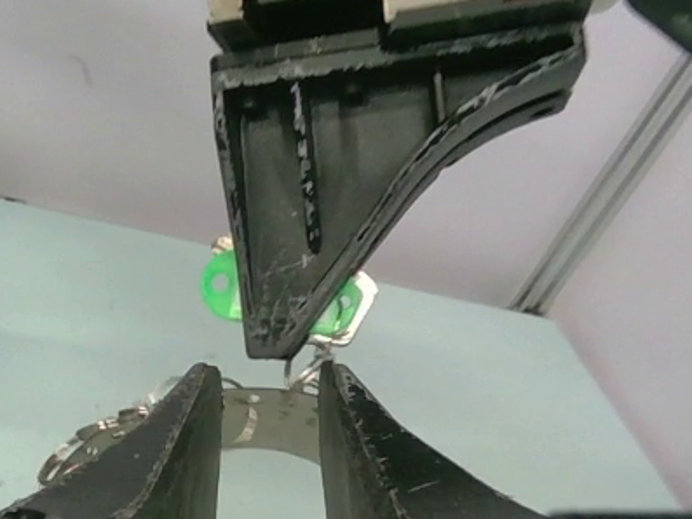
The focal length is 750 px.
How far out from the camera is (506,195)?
0.91 metres

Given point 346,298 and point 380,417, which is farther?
point 346,298

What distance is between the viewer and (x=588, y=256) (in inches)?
37.18

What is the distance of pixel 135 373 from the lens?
570 millimetres

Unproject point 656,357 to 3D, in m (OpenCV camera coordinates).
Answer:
(0.324, 0.105, 0.820)

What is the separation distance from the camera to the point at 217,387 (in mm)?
130

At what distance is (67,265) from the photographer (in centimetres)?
64.5

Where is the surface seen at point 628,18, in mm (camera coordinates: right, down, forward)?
(287, -247, 811)

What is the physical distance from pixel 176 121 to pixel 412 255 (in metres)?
0.34

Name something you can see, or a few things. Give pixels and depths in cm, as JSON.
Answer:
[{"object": "green key", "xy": [220, 286], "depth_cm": 22.6}]

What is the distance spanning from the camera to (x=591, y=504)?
68.3 cm

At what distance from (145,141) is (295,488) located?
1.312 ft

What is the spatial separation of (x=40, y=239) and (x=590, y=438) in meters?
0.57

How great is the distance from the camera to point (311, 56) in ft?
0.67

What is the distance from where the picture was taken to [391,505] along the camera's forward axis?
3.14 inches

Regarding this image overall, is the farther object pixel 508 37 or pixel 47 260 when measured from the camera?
pixel 47 260

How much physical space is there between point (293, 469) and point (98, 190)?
392 mm

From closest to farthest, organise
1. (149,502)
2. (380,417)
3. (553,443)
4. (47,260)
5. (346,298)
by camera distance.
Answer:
(149,502) → (380,417) → (346,298) → (47,260) → (553,443)
